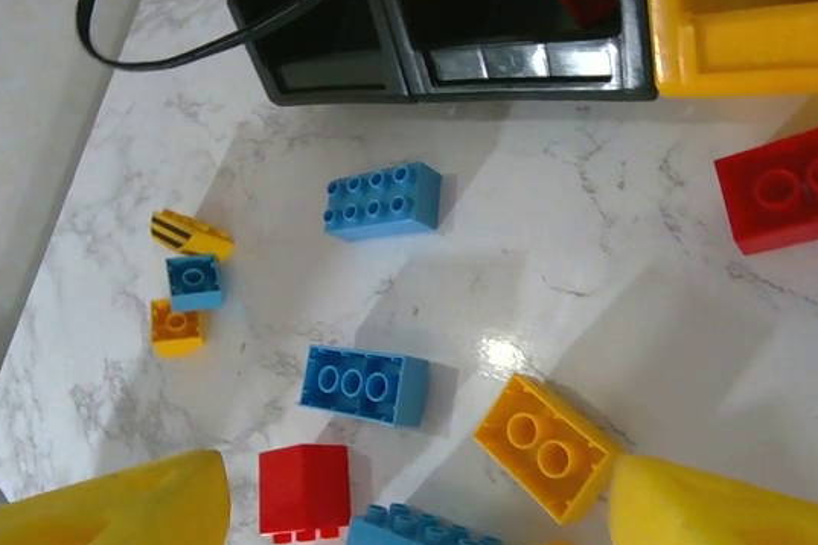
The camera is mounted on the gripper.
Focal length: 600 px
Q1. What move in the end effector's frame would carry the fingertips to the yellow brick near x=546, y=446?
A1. 47 mm right; 87 mm down; 103 mm forward

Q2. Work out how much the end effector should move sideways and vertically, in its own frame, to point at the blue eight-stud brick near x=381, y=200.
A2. 21 mm left; 34 mm down

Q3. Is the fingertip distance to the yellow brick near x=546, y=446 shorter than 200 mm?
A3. yes

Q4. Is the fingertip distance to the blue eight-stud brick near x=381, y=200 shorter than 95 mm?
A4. no

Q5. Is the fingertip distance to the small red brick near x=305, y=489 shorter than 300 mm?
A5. yes

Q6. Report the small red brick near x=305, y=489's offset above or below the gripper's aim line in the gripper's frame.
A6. 143 mm down

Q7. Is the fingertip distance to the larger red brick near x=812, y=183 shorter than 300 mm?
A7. yes

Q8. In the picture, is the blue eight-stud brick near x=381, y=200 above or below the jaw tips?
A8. above

